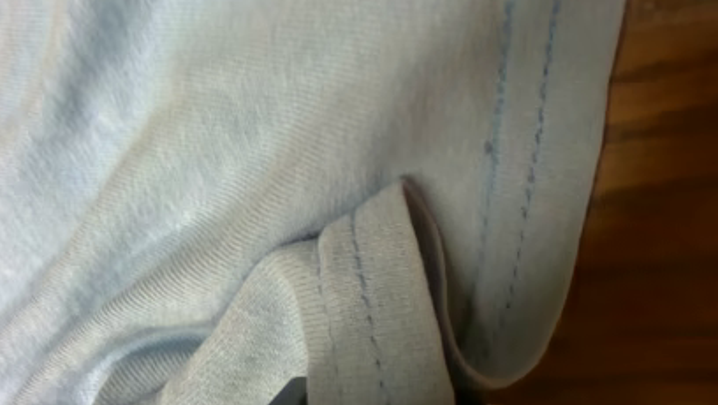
range to the surface at (444, 265): 9 centimeters
the surface at (340, 346) camera depth: 9 centimeters
measured distance the surface at (220, 85) to the surface at (340, 346): 5 centimeters
Euclidean the surface at (627, 265)–the surface at (109, 233): 10 centimeters
the surface at (220, 85) z-depth: 10 centimeters
